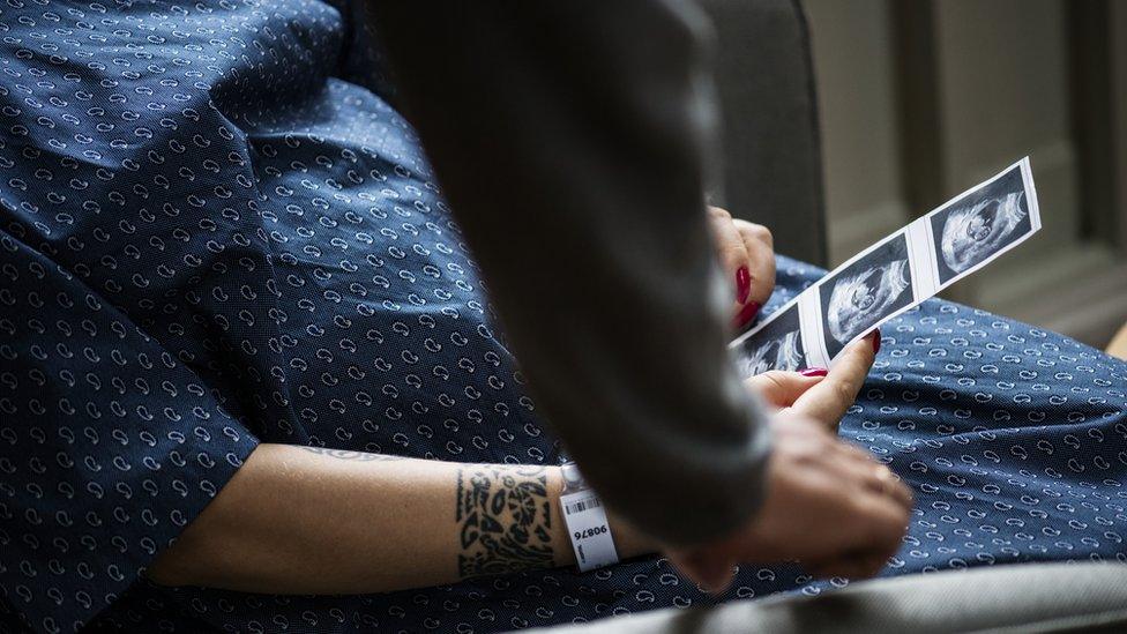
- In the real world, how wide is the hospital wristband?
Options: 0.010 m | 0.020 m
- 0.020 m
- Find the depth of the ultrasound scan strip.
Options: 0.956 m | 1.588 m
- 0.956 m
- Depth reading at the hospital wristband?
Options: 1.529 m | 0.297 m | 0.885 m | 0.513 m
- 0.885 m
